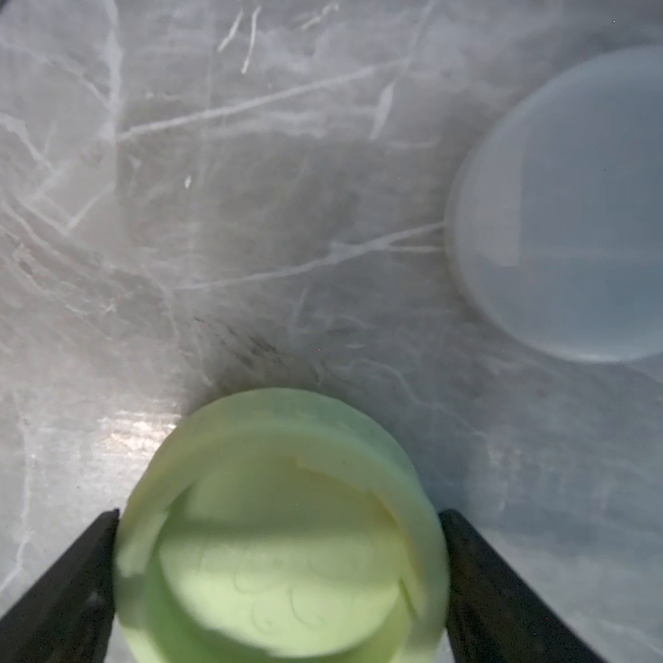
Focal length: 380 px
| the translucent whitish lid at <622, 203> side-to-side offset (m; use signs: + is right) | +0.074 |
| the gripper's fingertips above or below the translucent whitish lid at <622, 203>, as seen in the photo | below |
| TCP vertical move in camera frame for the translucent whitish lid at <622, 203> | up |
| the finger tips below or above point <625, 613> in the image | above |
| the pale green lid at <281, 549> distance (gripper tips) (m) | 0.010 |
